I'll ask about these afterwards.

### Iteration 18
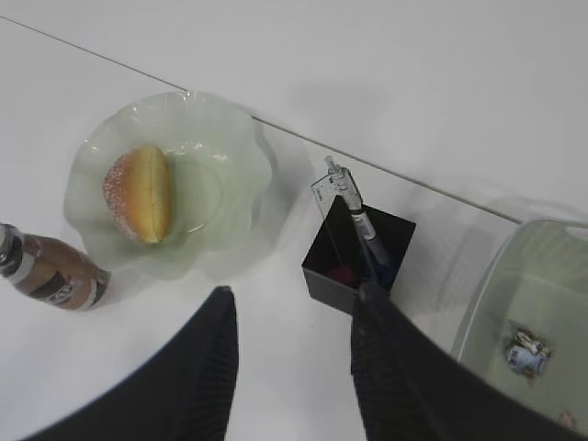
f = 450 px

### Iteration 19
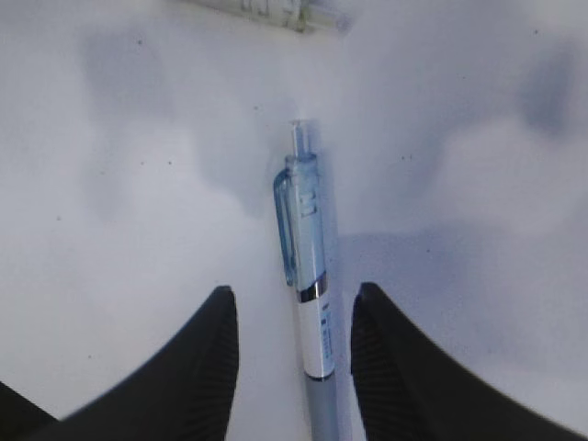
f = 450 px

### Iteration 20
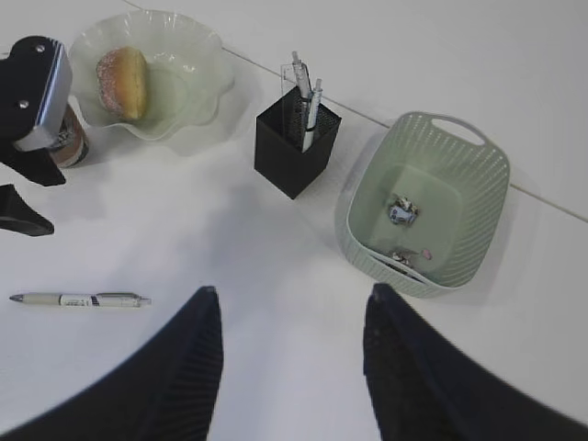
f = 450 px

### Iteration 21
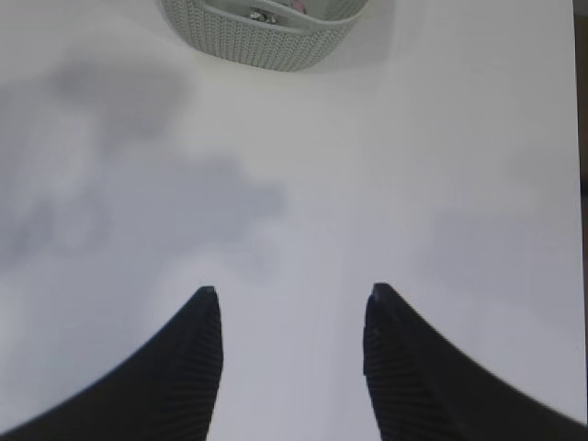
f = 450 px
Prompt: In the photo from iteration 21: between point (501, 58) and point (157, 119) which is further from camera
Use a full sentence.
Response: Of point (501, 58) and point (157, 119), the more remote from the camera is point (501, 58).

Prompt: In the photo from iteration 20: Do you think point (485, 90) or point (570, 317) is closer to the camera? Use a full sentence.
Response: Comparing point (485, 90) with point (570, 317), the nearer to the camera is point (570, 317).

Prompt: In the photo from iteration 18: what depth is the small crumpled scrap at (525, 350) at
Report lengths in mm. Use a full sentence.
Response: The depth of the small crumpled scrap at (525, 350) is 404 mm.

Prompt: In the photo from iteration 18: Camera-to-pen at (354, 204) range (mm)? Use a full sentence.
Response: The depth of the pen at (354, 204) is 369 mm.

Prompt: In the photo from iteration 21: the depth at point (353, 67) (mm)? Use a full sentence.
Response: The camera sees point (353, 67) at a depth of 390 mm.

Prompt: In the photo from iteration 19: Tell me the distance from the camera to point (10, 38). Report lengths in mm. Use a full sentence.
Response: From the look of it, point (10, 38) is 146 mm from the camera.

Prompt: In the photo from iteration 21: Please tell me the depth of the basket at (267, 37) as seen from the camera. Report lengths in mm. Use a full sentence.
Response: The camera is separated from the basket at (267, 37) by 308 mm.

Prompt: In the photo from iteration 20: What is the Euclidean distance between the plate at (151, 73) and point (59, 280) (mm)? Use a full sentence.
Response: Taking depth into account, the plate at (151, 73) and point (59, 280) are 321 mm apart.

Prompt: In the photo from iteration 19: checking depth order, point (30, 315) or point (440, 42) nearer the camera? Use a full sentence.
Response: Depth-wise, of point (30, 315) and point (440, 42), the nearer is point (440, 42).

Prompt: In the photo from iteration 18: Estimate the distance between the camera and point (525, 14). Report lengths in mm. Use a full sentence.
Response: The camera depth at point (525, 14) is 567 mm.

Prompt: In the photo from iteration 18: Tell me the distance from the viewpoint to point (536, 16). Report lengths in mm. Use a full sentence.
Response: From where the picture was taken, point (536, 16) is about 564 mm away.

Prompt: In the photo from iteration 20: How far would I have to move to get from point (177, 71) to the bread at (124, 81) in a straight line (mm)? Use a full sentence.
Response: A straight line from point (177, 71) to the bread at (124, 81) would be 108 mm long.

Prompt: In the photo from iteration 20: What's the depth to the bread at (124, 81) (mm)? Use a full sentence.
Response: The bread at (124, 81) has a depth from the camera of 584 mm.

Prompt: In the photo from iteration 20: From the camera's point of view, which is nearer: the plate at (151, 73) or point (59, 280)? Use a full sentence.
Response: Of the plate at (151, 73) and point (59, 280), the lower depth value goes to point (59, 280).

